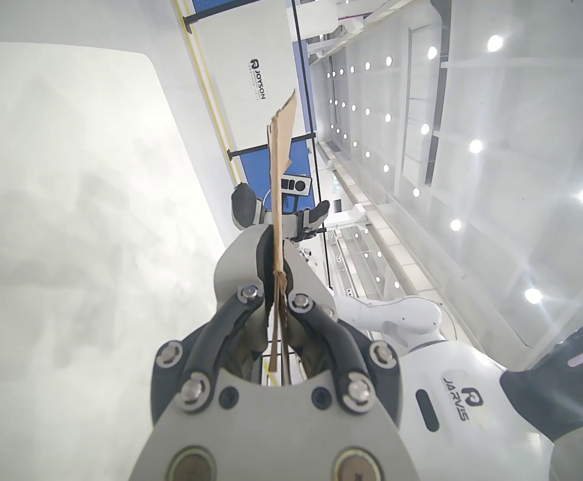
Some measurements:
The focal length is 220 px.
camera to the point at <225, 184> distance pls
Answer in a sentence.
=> Its depth is about 2.68 m.
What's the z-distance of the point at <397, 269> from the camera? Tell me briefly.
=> Estimated at 4.99 m.
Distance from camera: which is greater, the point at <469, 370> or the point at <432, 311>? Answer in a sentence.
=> The point at <432, 311> is the farther one.
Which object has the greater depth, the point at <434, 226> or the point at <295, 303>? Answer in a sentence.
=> The point at <434, 226> sits farther back.
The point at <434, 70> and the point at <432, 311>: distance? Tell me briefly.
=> Approximately 4.82 m.
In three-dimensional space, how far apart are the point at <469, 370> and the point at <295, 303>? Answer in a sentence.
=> I'd say 0.51 m.
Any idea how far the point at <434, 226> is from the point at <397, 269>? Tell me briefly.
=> Roughly 1.26 m in a straight line.
